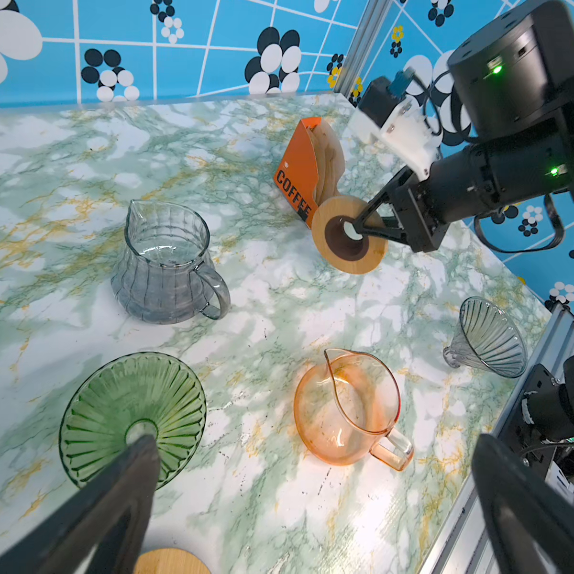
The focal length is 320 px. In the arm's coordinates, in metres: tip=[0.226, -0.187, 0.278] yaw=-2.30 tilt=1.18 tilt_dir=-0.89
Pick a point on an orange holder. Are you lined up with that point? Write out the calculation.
Orange holder: pixel (302, 169)
Spot straight below the gripper: (202, 517)
Gap right in the image: about 0.060 m
Gap up in the image: about 0.406 m
Image right, in the arm's axes = (cos(yaw), sin(yaw)) = (cos(-2.30), sin(-2.30)) = (-0.666, -0.746)
Image up, in the arm's axes = (-sin(yaw), cos(yaw)) = (0.746, -0.666)
Move = gap right * image right + gap up * image up = 0.060 * (-0.666, -0.746) + 0.406 * (0.746, -0.666) = (0.263, -0.315) m
Goal = tip + move = (0.226, -0.187) + (0.263, -0.315) = (0.489, -0.502) m
Length of the move = sqrt(0.263^2 + (-0.315)^2) = 0.410 m
Lined up (within 0.02 m)? 0.410 >= 0.02, so no
